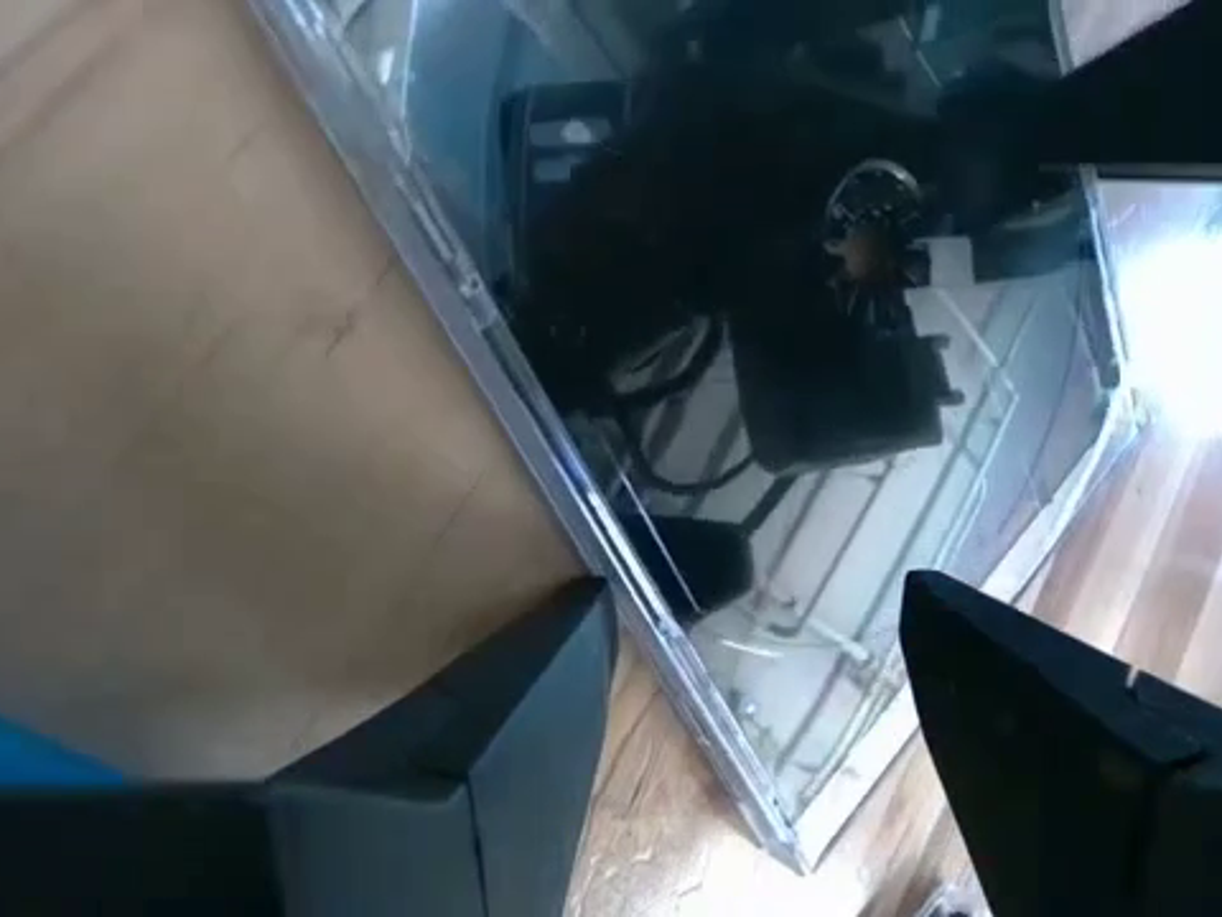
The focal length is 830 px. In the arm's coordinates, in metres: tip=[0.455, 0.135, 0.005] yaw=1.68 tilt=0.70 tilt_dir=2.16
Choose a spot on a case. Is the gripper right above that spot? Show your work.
Case: pixel (619, 551)
Spot straight below the gripper: (717, 592)
Offset right in the image ≈ -0.016 m
Offset up in the image ≈ 0.008 m
Image right, in the arm's axes = (cos(yaw), sin(yaw)) = (cos(1.68), sin(1.68)) = (-0.109, 0.994)
Image up, in the arm's axes = (-sin(yaw), cos(yaw)) = (-0.994, -0.109)
Move = offset right · image right + offset up · image up = -0.016 · (-0.109, 0.994) + 0.008 · (-0.994, -0.109) = (-0.006, -0.017) m
Goal = tip + move = (0.455, 0.135) + (-0.006, -0.017) = (0.449, 0.118) m
Distance to move = √((-0.006)² + (-0.017)²) = 0.018 m
Lined up (within 0.02 m)? 0.018 < 0.02, so yes
